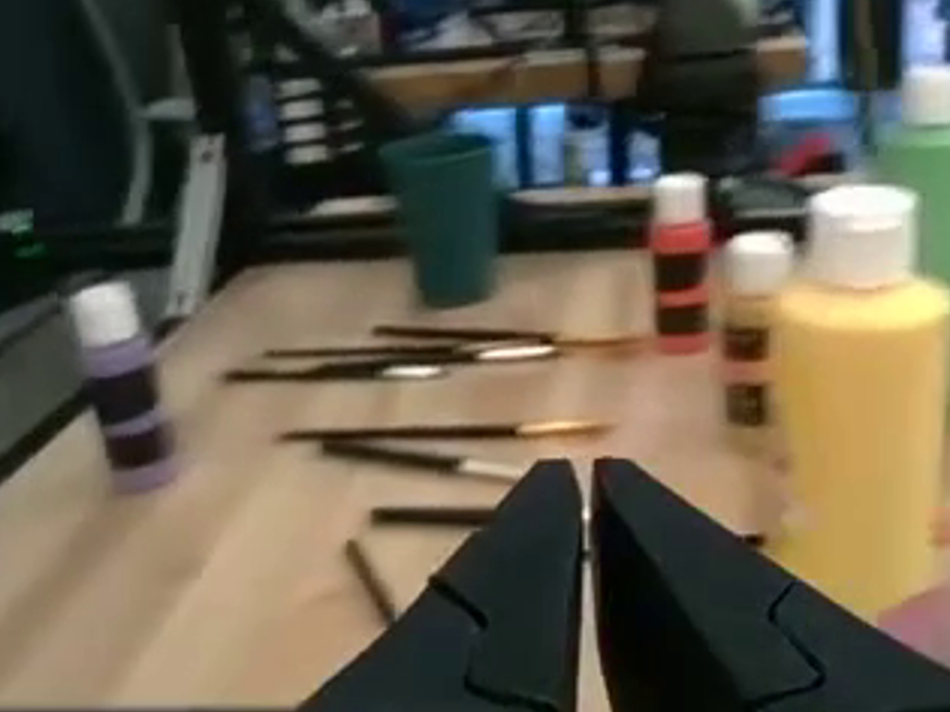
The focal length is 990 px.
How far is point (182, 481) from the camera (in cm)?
48.7
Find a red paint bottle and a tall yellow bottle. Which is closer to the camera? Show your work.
Red paint bottle: at (680, 197), depth ≈ 54.2 cm
Tall yellow bottle: at (861, 315), depth ≈ 26.0 cm
Compare the depths: 26.0 < 54.2
Closer to the camera: tall yellow bottle
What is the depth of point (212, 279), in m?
0.78
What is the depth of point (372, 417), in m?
0.54
